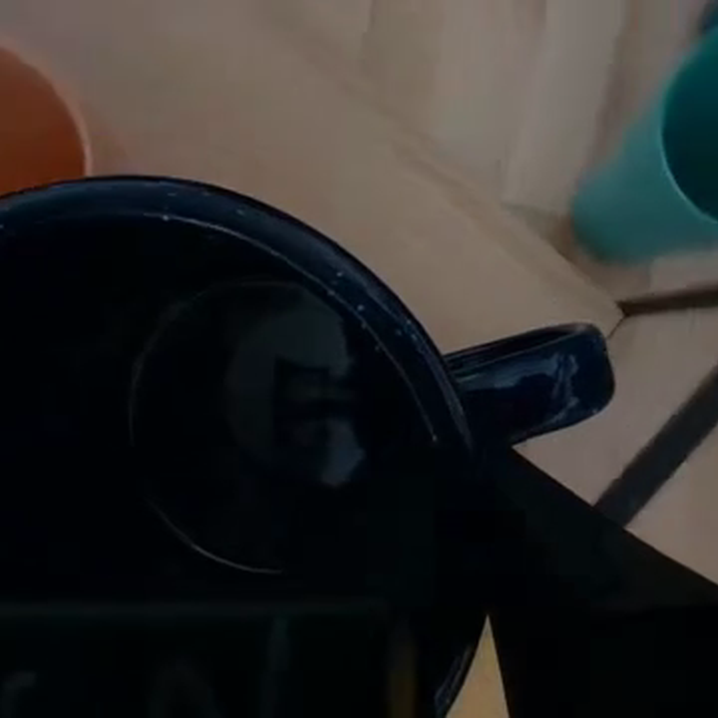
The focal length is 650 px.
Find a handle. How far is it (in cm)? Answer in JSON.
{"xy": [533, 377], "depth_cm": 11.4}
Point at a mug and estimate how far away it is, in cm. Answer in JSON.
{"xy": [20, 445], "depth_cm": 12.5}
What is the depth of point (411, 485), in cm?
8.6
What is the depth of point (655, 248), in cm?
29.2
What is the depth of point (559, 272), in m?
0.31
